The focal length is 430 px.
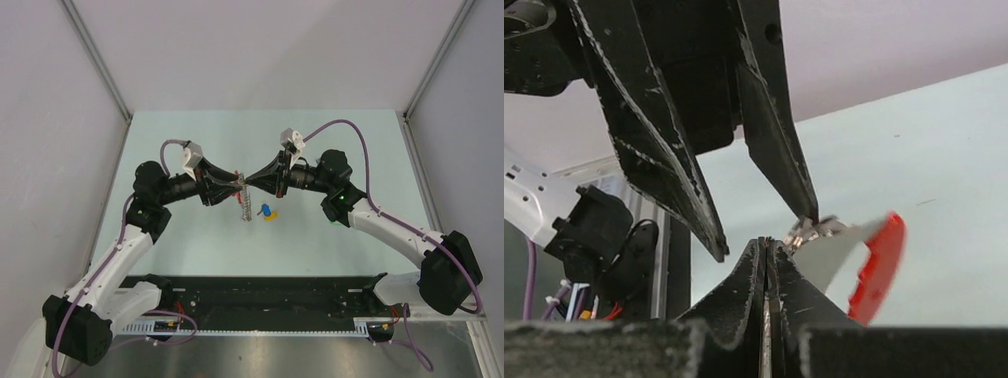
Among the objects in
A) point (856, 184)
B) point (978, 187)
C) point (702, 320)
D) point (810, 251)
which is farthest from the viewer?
point (856, 184)

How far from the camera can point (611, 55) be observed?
6.40 inches

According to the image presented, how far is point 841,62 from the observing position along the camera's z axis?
707 mm

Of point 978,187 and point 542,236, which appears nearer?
point 542,236

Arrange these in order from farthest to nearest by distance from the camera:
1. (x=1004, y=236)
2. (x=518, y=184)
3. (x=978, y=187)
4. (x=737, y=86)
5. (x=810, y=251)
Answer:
(x=978, y=187), (x=1004, y=236), (x=518, y=184), (x=737, y=86), (x=810, y=251)

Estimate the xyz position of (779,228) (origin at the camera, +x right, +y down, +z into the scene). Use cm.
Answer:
(3.1, 5.3, 56.3)

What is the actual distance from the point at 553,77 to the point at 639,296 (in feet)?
1.082

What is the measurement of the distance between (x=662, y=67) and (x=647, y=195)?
0.060m

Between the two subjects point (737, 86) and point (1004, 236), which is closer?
point (737, 86)

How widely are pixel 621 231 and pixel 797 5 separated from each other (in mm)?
417

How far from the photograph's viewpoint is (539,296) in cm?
59.4

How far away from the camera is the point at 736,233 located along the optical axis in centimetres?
58.1

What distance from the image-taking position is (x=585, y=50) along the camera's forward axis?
176 millimetres

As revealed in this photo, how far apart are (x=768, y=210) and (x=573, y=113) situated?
39.0cm

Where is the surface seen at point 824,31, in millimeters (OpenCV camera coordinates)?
(109, -247, 671)

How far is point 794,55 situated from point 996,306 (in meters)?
0.472

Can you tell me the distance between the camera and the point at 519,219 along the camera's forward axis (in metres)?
0.438

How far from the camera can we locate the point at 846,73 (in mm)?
721

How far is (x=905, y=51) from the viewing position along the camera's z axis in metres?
0.704

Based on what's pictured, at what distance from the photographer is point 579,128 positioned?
0.751 metres

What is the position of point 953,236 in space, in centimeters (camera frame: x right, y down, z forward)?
(22.9, 5.6, 48.0)

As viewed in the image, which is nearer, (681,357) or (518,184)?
(681,357)

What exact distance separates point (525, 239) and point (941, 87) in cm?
71.7
